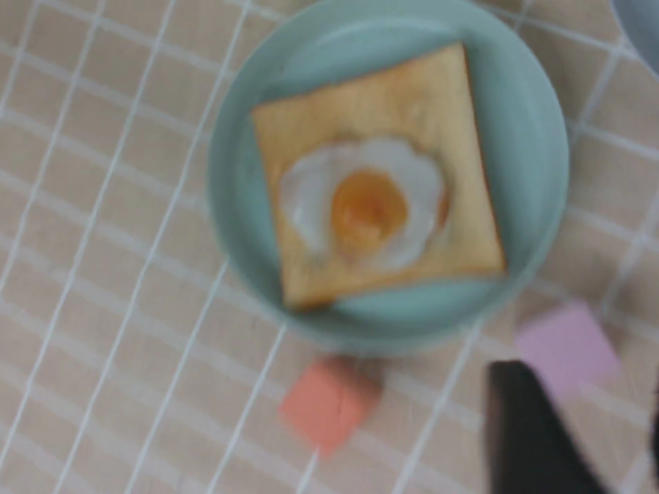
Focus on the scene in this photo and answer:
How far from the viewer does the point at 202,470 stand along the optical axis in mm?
370

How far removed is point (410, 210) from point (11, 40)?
296 mm

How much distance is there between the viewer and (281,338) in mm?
352

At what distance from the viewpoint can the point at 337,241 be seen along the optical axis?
12.26 inches

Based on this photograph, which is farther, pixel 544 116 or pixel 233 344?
pixel 233 344

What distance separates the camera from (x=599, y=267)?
296mm

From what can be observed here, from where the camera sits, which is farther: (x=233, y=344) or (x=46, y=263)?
(x=46, y=263)

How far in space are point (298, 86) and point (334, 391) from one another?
16.3 centimetres

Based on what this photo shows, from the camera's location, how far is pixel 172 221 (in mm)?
374

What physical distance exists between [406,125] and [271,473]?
0.208m

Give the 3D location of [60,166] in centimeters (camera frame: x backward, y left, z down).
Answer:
(-40.2, 17.0, -5.1)

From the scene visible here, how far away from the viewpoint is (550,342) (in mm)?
272

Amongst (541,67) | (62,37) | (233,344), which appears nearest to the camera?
(541,67)

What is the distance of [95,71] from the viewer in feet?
1.284

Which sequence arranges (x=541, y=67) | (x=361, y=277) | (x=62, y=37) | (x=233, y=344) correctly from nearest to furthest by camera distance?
(x=541, y=67)
(x=361, y=277)
(x=233, y=344)
(x=62, y=37)

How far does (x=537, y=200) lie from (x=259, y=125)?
146mm

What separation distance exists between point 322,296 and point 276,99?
111mm

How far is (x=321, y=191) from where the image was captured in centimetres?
31.2

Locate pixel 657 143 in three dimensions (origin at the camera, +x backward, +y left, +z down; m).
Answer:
(-0.286, -0.151, -0.048)

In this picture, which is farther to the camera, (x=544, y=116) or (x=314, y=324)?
(x=314, y=324)

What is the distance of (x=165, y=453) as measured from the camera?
1.239 feet

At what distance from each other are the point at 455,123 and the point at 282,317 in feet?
0.439

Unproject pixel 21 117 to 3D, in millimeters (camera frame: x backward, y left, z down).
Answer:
(-412, 199, -84)
